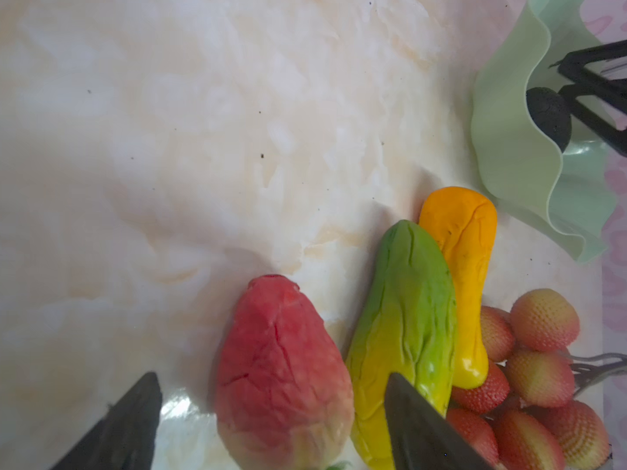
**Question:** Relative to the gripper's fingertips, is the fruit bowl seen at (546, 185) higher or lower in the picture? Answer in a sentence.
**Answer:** The fruit bowl seen at (546, 185) is higher in the picture.

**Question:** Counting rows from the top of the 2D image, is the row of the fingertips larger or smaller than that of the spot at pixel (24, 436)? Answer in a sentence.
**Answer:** The row number is smaller for the fingertips.

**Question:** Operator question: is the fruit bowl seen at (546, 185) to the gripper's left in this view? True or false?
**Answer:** false

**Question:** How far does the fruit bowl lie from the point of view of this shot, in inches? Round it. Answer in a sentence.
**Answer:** The depth at the fruit bowl is 8 in.

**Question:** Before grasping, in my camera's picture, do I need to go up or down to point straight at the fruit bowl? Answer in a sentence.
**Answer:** Going by the hand-eye camera, the hand must shift toward the fruit bowl up.

